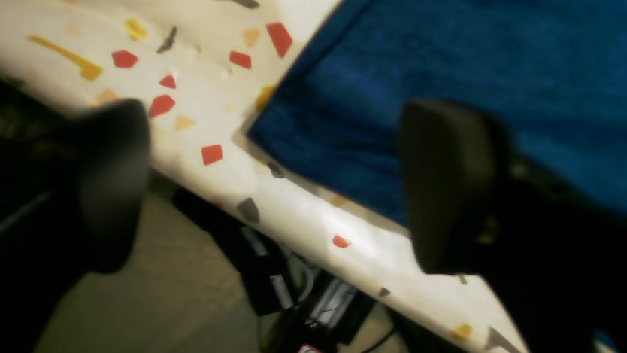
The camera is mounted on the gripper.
For this photo, is pixel x=222, y=169 or pixel x=535, y=146 closer to the camera? Pixel x=222, y=169.
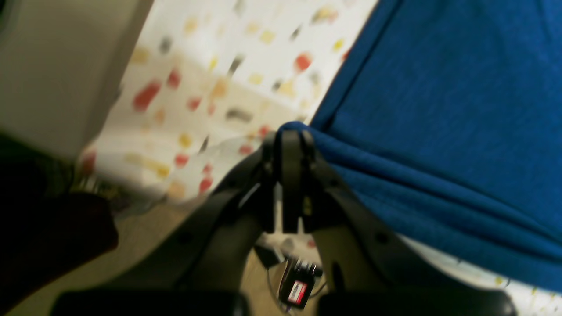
For this photo, is pixel x=171, y=80 or pixel x=398, y=161 closer to the camera? Pixel x=171, y=80.
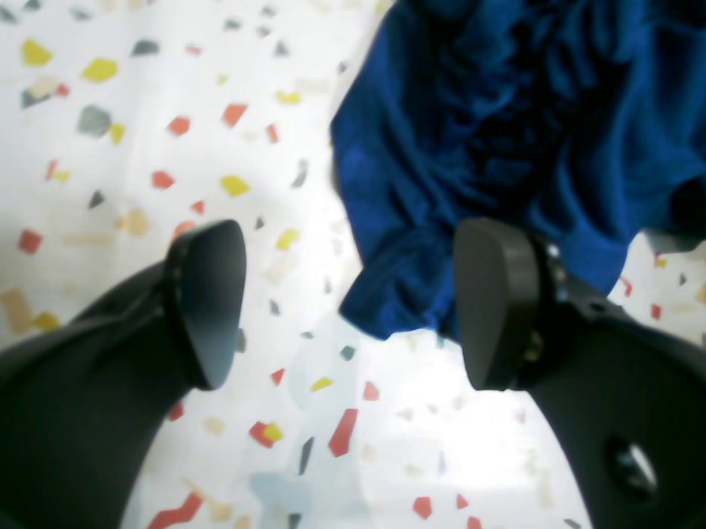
For this photo, is pixel x=163, y=111 or pixel x=593, y=387 closer to the camera? Pixel x=593, y=387.
